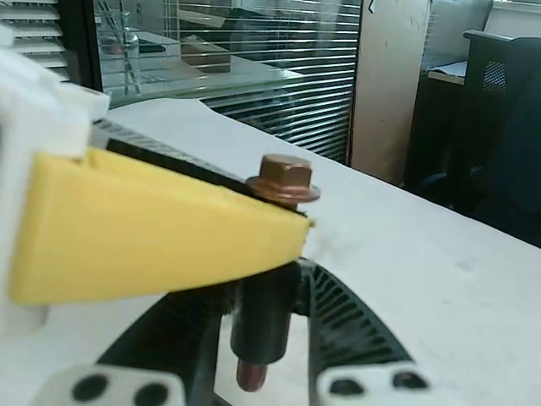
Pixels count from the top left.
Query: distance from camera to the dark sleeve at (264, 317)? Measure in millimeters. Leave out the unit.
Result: 120
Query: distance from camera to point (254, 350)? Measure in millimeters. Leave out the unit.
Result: 123
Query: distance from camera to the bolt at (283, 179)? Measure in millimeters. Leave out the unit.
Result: 104
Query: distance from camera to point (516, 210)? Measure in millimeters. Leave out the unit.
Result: 463
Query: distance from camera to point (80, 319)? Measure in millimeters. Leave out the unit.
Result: 267
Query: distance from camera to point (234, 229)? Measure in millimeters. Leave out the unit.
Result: 75
